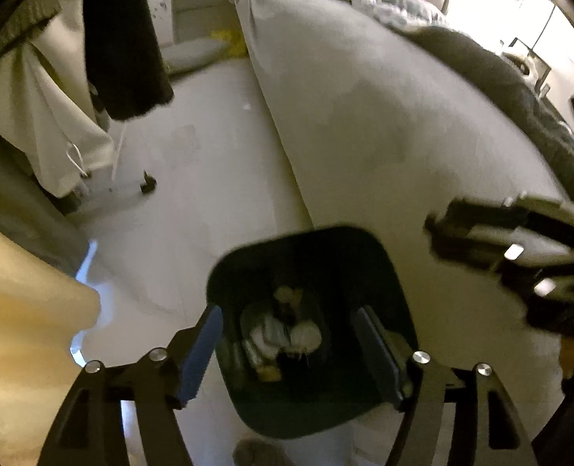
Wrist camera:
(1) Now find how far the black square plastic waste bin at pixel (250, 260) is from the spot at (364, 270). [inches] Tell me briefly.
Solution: I'd say 6.6 inches.
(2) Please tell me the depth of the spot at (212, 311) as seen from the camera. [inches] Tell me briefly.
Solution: Close to 4.1 inches.
